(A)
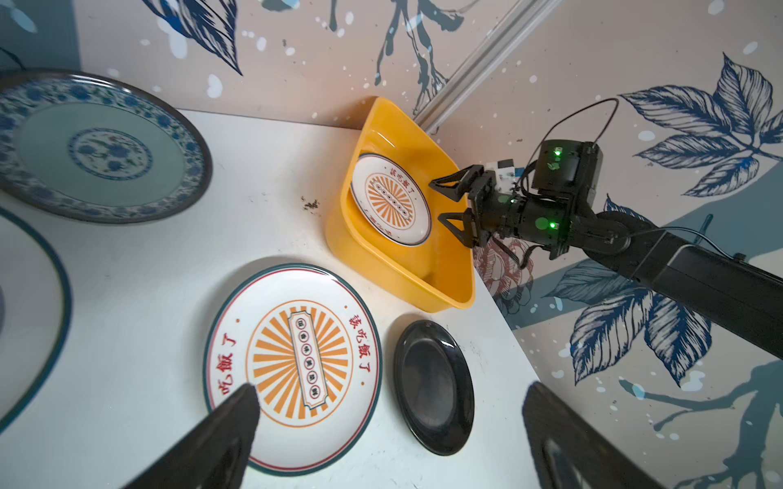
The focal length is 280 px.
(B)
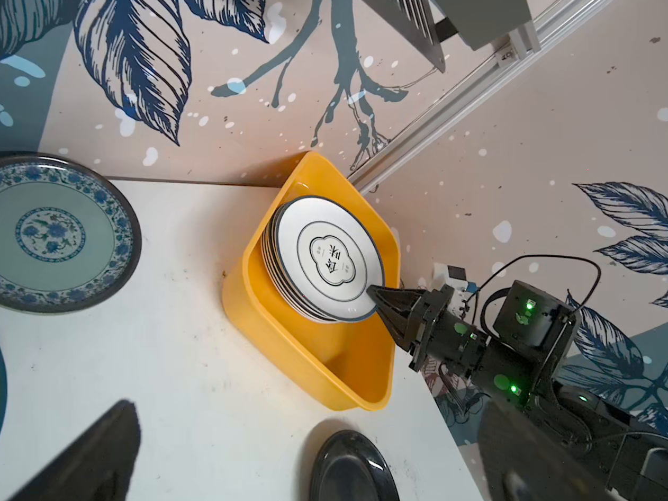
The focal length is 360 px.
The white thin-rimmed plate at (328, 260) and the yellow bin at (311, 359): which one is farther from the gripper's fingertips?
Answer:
white thin-rimmed plate
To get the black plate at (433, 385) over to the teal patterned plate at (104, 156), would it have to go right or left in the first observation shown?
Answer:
left
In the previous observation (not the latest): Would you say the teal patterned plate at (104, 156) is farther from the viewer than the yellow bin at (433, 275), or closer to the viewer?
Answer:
closer
